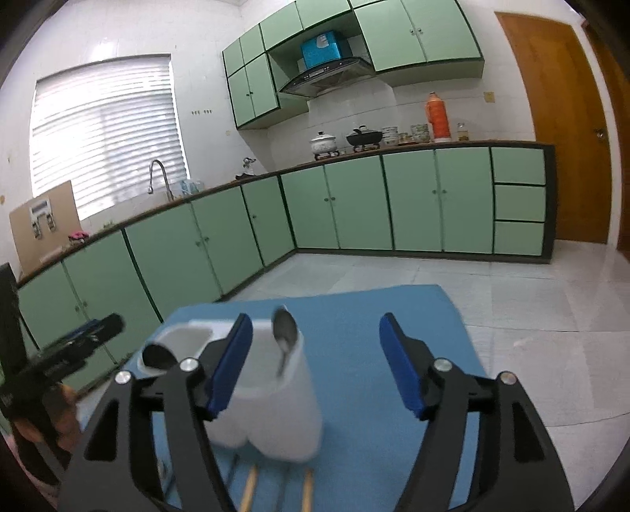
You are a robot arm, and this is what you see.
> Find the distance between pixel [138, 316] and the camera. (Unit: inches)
44.5in.
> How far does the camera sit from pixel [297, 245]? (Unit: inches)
89.6in.
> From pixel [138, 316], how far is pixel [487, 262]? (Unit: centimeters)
225.1cm.
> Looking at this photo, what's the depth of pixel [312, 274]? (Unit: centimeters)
179.4cm.
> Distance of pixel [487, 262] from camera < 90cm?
No.
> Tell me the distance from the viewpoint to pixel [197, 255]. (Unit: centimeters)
144.9cm.
